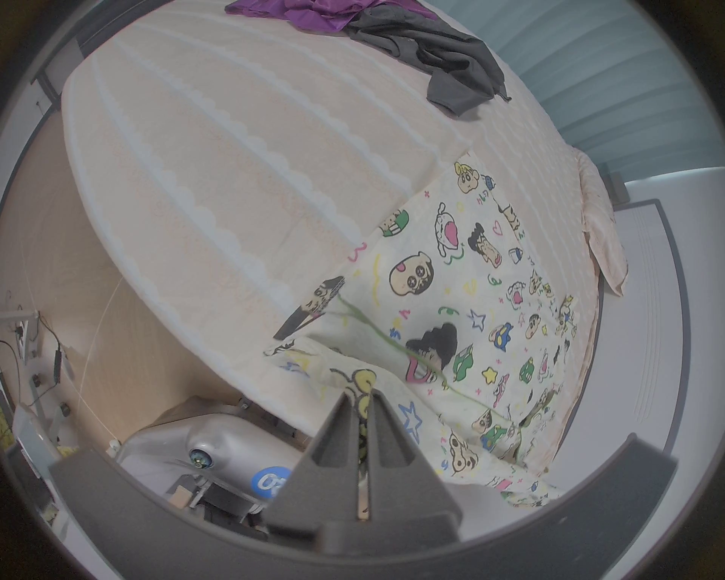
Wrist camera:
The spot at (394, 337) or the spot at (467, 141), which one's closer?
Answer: spot at (394, 337)
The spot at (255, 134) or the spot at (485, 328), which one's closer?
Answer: spot at (255, 134)
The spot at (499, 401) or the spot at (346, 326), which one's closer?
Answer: spot at (346, 326)
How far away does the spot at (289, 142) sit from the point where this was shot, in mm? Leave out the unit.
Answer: 146
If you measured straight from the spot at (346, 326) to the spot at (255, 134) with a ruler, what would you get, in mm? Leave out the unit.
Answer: 191
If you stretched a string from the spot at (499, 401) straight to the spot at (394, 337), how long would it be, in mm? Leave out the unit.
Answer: 211
